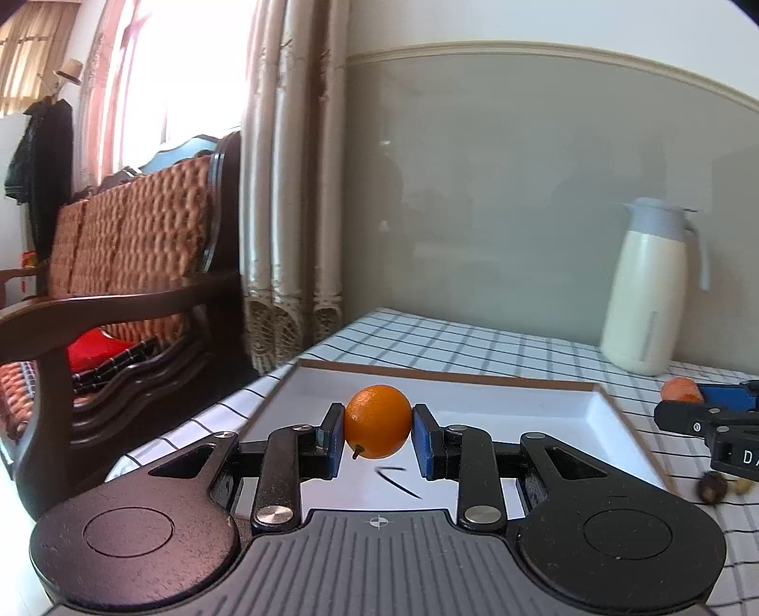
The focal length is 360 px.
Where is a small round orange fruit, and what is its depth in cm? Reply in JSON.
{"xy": [378, 421], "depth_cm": 13.2}
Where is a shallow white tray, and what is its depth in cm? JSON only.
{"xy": [502, 403], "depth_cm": 35.0}
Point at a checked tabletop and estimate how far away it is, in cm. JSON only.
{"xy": [427, 339], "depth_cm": 56.8}
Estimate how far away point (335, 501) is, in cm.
24.0
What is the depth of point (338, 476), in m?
0.267
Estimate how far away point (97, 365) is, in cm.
61.9
